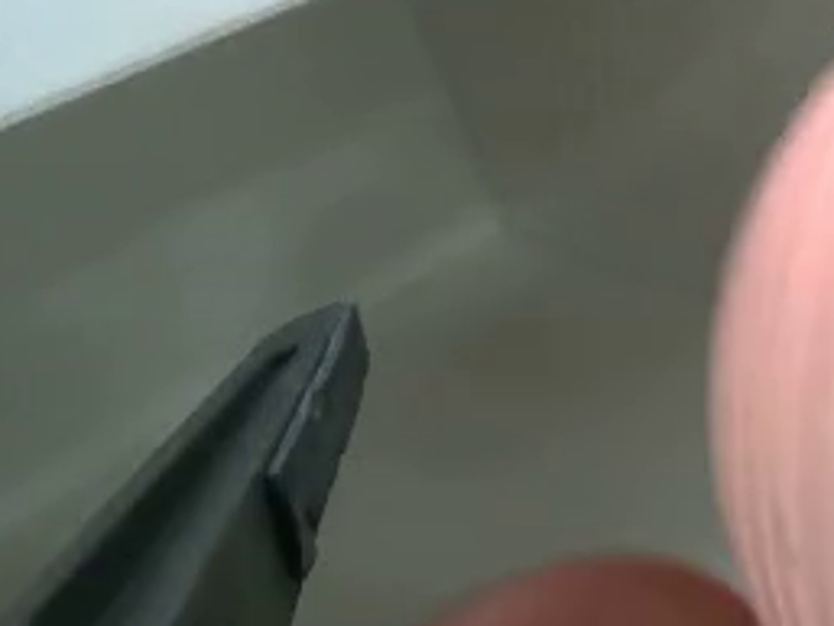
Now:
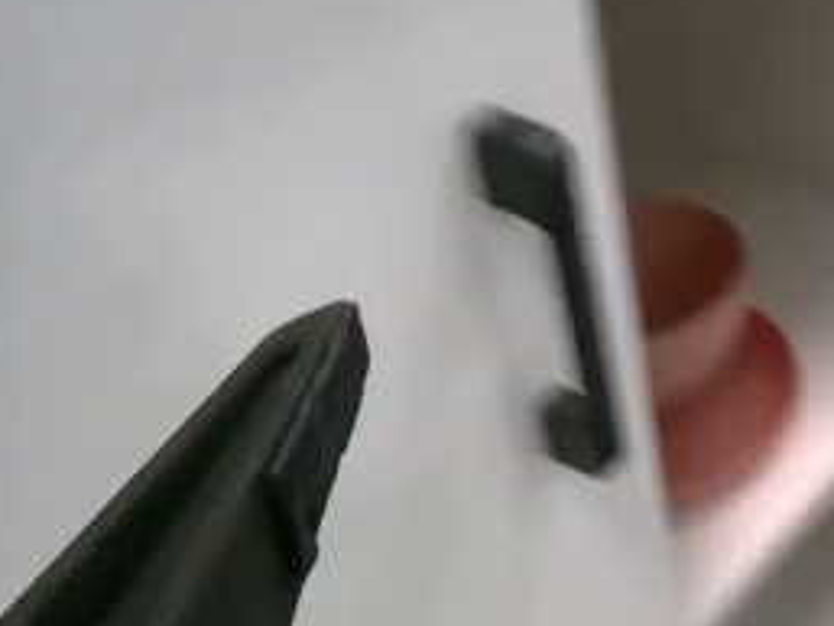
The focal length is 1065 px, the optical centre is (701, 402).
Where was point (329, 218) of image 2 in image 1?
out of view
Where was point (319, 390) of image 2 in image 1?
on the gripper
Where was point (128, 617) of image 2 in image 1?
on the gripper
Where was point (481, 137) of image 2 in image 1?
out of view
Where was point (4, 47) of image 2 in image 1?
out of view
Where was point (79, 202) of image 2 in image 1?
out of view
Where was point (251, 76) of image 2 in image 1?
out of view
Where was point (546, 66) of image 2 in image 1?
out of view
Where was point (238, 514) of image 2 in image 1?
on the gripper
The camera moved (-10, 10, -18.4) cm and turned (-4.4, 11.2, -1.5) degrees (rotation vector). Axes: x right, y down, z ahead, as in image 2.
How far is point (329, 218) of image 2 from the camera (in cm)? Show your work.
Same point in image 1: out of view, so can't triangulate
Depth ≈ 21.2 cm
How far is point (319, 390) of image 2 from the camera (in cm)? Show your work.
Same point in image 1: it moves with the camera, so can't triangulate
Depth ≈ 11.0 cm
